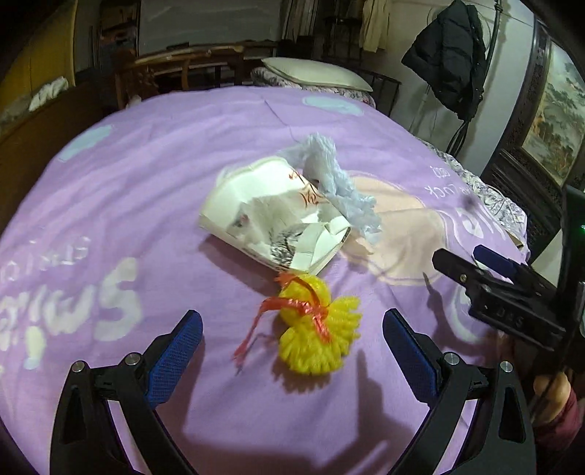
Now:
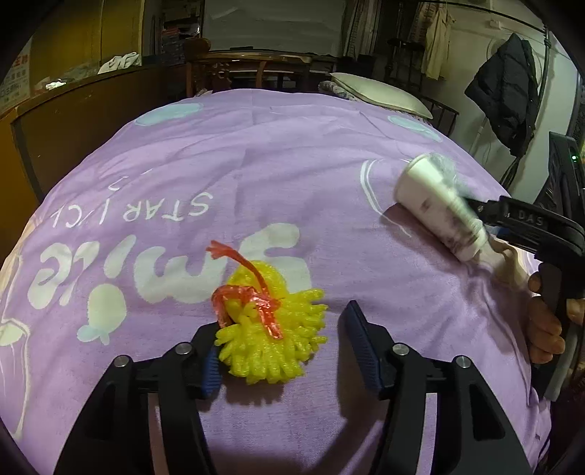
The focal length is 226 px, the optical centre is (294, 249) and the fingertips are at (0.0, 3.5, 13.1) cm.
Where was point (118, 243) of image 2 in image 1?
[37, 292]
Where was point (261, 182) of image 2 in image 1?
[124, 216]
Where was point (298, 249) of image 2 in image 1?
[137, 281]
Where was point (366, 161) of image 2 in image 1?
[226, 167]
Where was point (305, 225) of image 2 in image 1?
[144, 256]
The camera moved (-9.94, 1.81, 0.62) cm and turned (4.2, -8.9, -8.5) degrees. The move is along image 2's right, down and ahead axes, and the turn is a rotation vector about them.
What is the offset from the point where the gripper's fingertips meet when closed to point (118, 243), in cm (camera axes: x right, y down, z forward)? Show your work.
Same point in image 1: (37, 292)
Lens distortion: too large to triangulate
Depth by eye ≈ 12.7 cm
Right of the camera ≈ -12.8 cm
Down from the camera ≈ -0.4 cm
Offset = (right, down, depth) - fingertips = (-12.8, -0.4, 12.7) - (0.0, 3.5, 13.1) = (-12.8, -3.9, -0.4) cm
Would the fingertips close on that exact spot? no
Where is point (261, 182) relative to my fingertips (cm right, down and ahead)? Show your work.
Same point in image 1: (124, 216)
Lens distortion: too large to triangulate
Depth by eye ≈ 18.7 cm
Right of the camera ≈ -2.8 cm
Down from the camera ≈ -5.7 cm
Offset = (right, down, depth) - fingertips = (-2.8, -5.7, 18.7) - (0.0, 3.5, 13.1) = (-2.8, -9.2, 5.6) cm
Would the fingertips close on that exact spot? no
